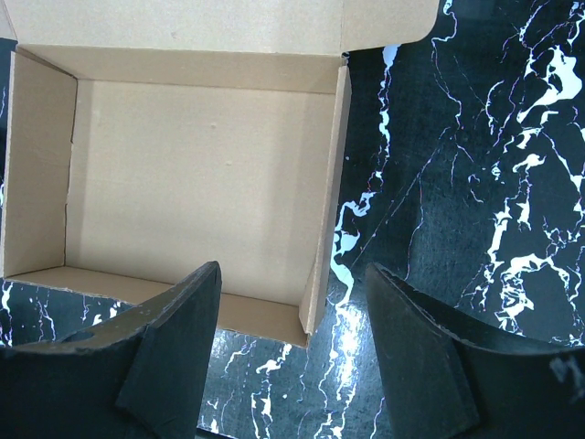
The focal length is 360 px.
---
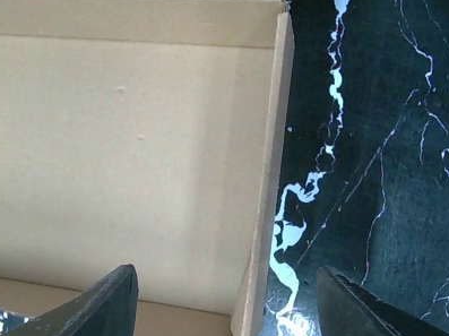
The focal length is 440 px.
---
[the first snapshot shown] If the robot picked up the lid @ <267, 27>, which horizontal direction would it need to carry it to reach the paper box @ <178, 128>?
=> left
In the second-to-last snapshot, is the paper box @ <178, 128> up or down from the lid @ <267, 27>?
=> down
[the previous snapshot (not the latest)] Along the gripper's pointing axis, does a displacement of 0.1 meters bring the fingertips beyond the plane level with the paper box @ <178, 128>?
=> no
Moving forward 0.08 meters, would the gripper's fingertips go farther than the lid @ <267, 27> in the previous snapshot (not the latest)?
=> no
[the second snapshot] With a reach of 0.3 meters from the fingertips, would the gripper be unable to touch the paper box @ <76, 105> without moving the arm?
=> no
